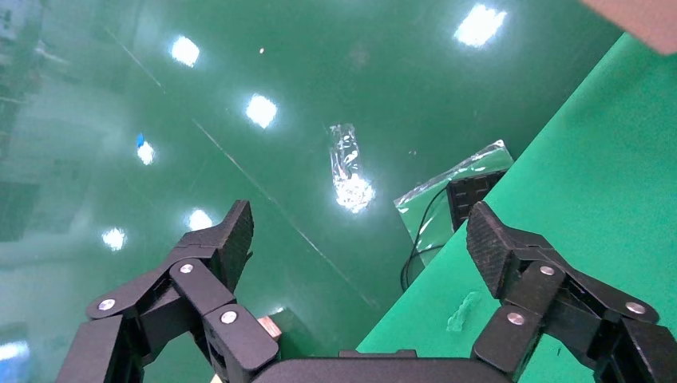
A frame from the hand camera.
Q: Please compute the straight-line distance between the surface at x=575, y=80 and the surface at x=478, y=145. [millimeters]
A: 83 millimetres
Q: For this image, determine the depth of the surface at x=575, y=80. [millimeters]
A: 261 millimetres
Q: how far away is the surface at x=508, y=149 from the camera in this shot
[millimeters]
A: 285 millimetres
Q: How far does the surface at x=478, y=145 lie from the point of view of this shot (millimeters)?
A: 298 millimetres
